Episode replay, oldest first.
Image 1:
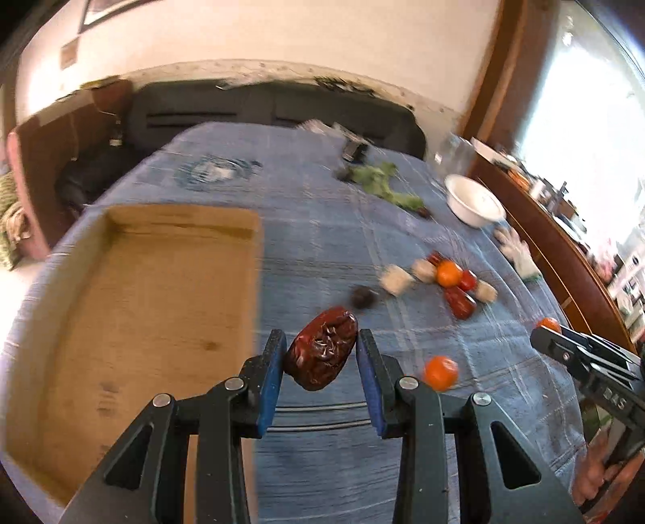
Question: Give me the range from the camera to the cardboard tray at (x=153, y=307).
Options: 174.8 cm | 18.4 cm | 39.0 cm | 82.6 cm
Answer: 18.4 cm

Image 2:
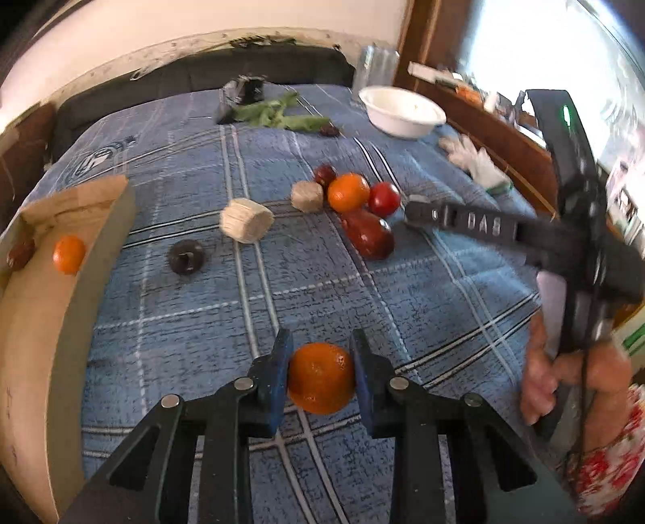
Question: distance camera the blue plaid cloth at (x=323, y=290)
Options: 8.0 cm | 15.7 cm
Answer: 15.7 cm

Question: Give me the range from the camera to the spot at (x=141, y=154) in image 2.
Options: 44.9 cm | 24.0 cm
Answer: 24.0 cm

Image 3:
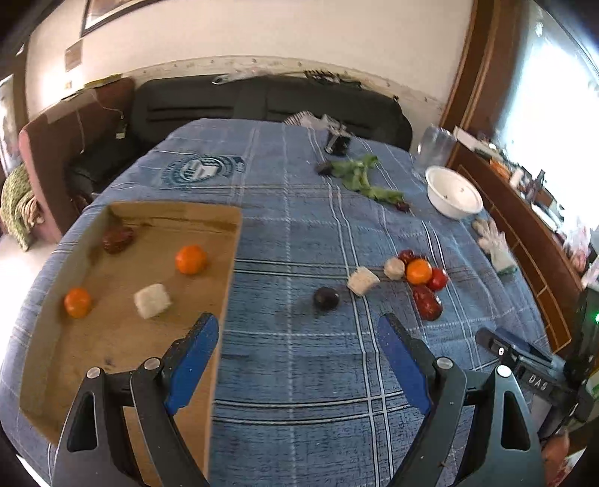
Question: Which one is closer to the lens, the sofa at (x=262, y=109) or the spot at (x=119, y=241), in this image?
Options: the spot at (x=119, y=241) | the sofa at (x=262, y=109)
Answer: the spot at (x=119, y=241)

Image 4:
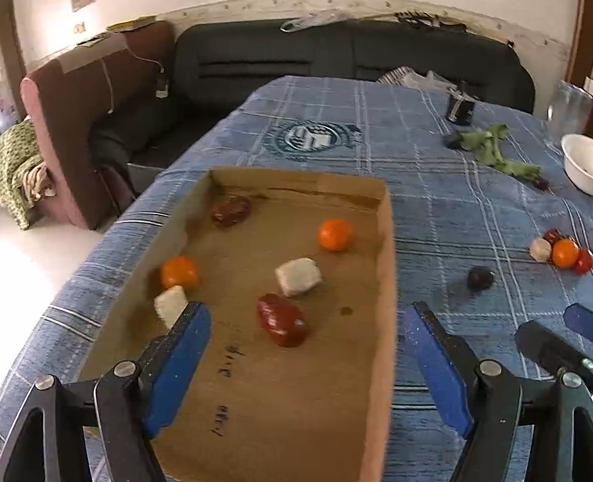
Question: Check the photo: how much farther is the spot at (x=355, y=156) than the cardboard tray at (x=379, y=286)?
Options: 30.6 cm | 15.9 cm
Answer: 15.9 cm

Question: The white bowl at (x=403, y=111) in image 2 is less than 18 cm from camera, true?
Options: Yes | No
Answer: No

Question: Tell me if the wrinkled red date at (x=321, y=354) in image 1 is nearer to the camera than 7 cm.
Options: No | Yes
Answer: No

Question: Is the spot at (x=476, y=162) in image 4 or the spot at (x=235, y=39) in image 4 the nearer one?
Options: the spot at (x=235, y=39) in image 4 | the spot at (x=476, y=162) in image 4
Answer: the spot at (x=476, y=162) in image 4

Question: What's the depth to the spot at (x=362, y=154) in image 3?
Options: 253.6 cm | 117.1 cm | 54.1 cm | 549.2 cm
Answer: 54.1 cm

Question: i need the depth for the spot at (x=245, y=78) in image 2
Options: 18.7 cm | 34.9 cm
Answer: 34.9 cm

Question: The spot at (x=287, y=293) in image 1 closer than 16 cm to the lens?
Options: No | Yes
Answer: No

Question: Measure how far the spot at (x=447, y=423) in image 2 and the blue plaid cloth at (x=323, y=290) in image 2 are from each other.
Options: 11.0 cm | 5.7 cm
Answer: 11.0 cm

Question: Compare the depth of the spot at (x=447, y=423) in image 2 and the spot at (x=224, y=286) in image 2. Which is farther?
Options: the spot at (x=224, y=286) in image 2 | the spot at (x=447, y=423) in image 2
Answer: the spot at (x=224, y=286) in image 2

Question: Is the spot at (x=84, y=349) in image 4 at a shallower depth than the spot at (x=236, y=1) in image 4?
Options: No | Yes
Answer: Yes

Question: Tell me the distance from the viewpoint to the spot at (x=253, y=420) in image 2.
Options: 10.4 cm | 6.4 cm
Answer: 6.4 cm

